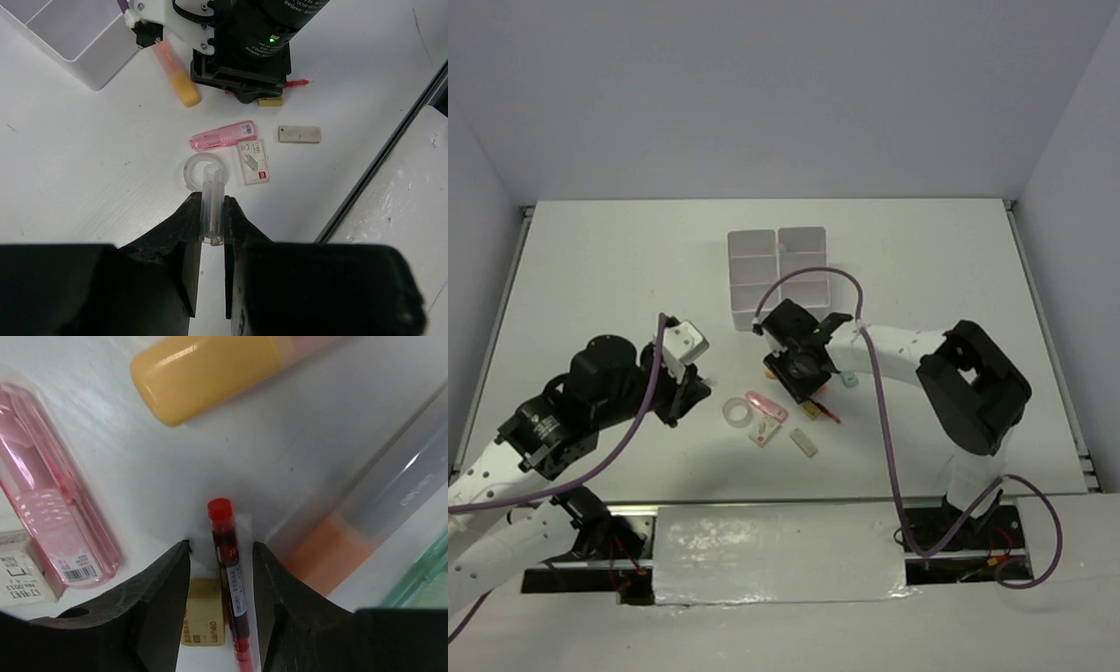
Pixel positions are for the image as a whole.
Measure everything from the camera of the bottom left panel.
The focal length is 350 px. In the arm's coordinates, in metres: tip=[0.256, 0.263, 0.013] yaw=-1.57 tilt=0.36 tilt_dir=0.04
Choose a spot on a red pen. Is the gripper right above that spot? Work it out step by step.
Red pen: at (233, 602)
Where the gripper would land: (219, 550)
Offset right in the picture: about 0.006 m
Offset up in the picture: about -0.024 m
Picture right, in the arm's axes = (cos(yaw), sin(yaw)) = (cos(-1.57), sin(-1.57)) = (0.001, -1.000)
Picture up, in the arm's axes = (-sin(yaw), cos(yaw)) = (1.000, 0.001)
Move = offset right * picture right + offset up * picture up = 0.006 * (0.001, -1.000) + (-0.024) * (1.000, 0.001) = (-0.024, -0.006) m
Goal = tip + move = (0.256, 0.263) + (-0.024, -0.006) = (0.232, 0.257) m
Distance to move = sqrt((-0.024)^2 + (-0.006)^2) = 0.025 m
Lined up (within 0.02 m)? 0.025 >= 0.02, so no
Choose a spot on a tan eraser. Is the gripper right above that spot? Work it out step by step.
Tan eraser: at (204, 625)
Where the gripper would land: (219, 550)
Offset right in the picture: about -0.007 m
Offset up in the picture: about -0.036 m
Picture right, in the arm's axes = (cos(yaw), sin(yaw)) = (cos(-1.57), sin(-1.57)) = (0.001, -1.000)
Picture up, in the arm's axes = (-sin(yaw), cos(yaw)) = (1.000, 0.001)
Move = offset right * picture right + offset up * picture up = -0.007 * (0.001, -1.000) + (-0.036) * (1.000, 0.001) = (-0.036, 0.007) m
Goal = tip + move = (0.256, 0.263) + (-0.036, 0.007) = (0.220, 0.270) m
Distance to move = sqrt((-0.036)^2 + 0.007^2) = 0.037 m
Lined up (within 0.02 m)? 0.037 >= 0.02, so no
